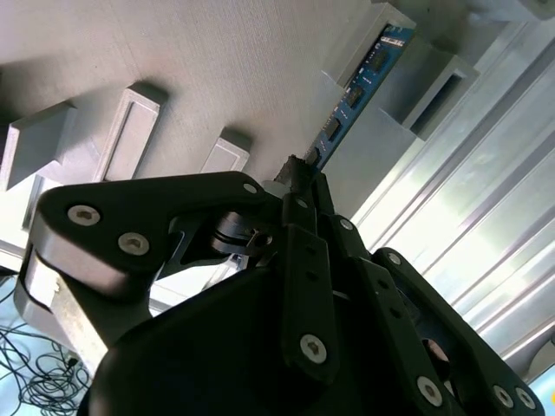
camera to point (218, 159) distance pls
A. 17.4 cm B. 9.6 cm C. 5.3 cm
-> A
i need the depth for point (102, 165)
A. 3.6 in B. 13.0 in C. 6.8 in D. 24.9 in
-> C
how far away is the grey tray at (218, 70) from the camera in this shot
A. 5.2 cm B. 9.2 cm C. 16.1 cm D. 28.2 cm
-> C
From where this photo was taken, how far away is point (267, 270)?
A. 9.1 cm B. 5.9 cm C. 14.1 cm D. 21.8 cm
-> A
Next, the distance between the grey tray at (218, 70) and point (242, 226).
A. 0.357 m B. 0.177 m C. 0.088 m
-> C
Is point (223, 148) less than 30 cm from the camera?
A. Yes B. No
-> A
